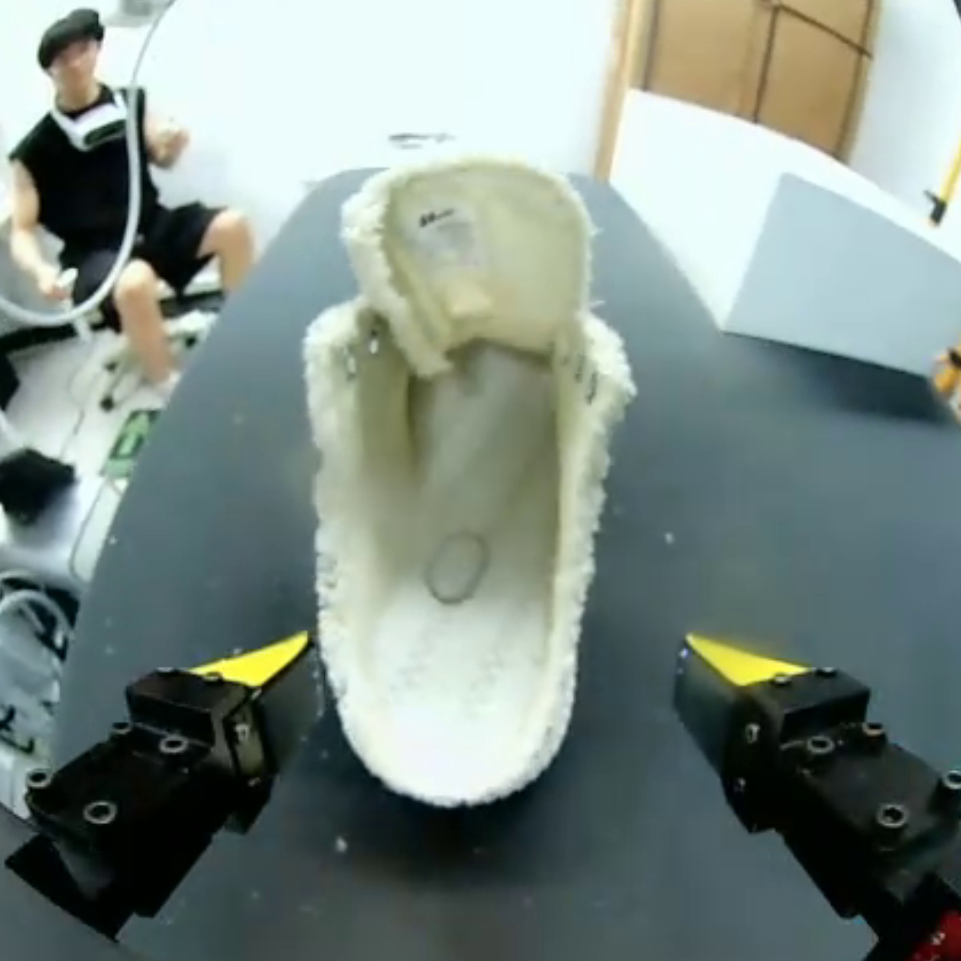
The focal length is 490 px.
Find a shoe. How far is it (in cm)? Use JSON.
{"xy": [432, 450], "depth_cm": 22.4}
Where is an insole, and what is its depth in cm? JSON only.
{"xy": [457, 634], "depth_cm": 16.7}
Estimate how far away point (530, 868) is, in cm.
12.4
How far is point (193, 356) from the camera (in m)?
0.28
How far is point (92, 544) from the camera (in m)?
0.66
